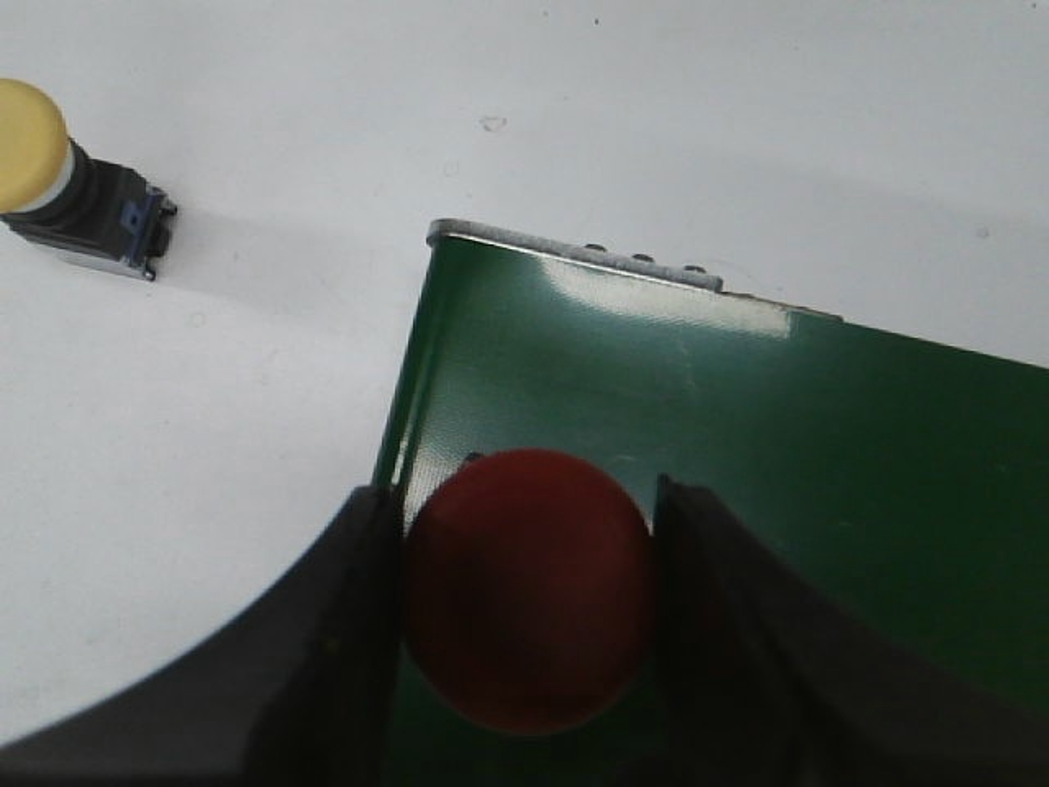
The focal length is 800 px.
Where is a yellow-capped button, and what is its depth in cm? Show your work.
Position in the image: (35, 138)
Edges: (34, 87), (34, 200)
Size in pixels = 200 - 87 = 113 px
Actual size ≈ 3.3 cm
Depth = focal length * actual size / size in pixels = 800 * 3.3 / 113 = 23.4 cm
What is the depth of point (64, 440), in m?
0.278
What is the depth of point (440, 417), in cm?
21.0
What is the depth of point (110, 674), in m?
0.263
